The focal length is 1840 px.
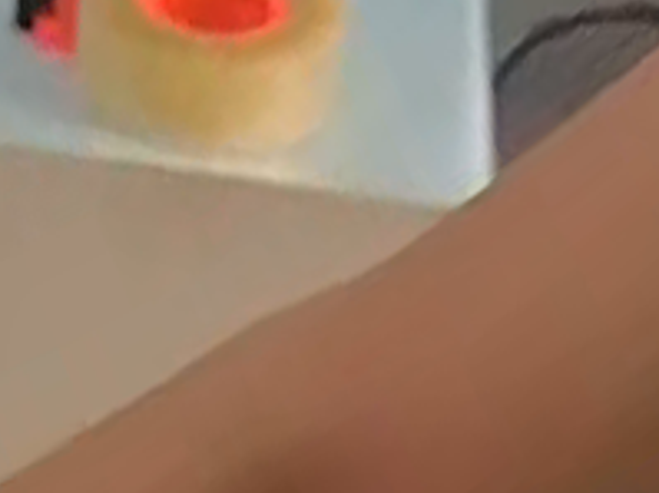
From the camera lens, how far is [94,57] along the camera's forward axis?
2.792ft

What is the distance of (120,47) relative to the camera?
0.852 m

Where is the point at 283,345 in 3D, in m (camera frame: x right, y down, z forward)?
(-0.010, 0.020, 0.378)

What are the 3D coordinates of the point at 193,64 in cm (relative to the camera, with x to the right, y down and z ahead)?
(-6.4, -8.5, 86.0)

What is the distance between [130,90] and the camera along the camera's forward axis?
85.7 cm

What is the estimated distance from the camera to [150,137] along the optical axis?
2.828ft

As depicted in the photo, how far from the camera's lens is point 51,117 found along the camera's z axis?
84.2cm

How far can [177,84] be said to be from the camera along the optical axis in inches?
33.89

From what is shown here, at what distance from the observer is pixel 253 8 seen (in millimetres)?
850

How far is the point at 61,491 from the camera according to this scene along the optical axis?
38.9cm

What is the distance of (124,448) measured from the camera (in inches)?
15.09

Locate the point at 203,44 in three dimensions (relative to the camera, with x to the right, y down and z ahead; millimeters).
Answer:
(-58, -94, 852)
